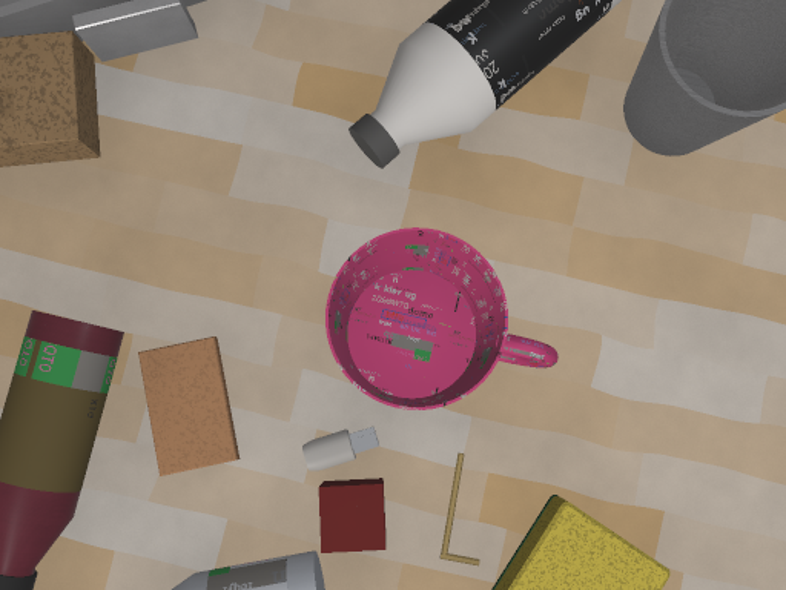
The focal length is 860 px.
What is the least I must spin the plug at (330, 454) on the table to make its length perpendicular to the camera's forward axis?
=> Roughly 17°.
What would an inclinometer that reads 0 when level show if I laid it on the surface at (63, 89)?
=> Roughly 0°.
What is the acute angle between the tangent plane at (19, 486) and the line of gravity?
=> Roughly 84°.
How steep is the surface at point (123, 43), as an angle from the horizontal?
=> Roughly 90°.
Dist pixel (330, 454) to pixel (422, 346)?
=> Roughly 8.2cm.
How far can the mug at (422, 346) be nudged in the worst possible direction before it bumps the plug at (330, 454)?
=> Roughly 1.9cm.
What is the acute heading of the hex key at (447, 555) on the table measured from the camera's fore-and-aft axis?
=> Roughly 9°.
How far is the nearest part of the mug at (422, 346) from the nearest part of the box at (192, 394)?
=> Roughly 7.4cm.
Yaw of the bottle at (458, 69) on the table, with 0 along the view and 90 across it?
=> Roughly 47°.
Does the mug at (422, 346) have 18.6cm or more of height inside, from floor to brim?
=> No.
